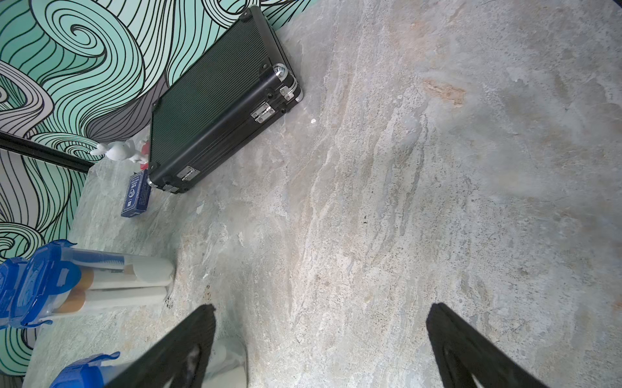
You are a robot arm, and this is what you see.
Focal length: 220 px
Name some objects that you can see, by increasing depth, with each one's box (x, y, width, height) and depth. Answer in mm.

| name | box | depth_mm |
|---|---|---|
| black briefcase | [148, 6, 155, 187] | 330 |
| white figurine | [90, 139, 58, 25] | 445 |
| small blue box | [121, 170, 30, 47] | 463 |

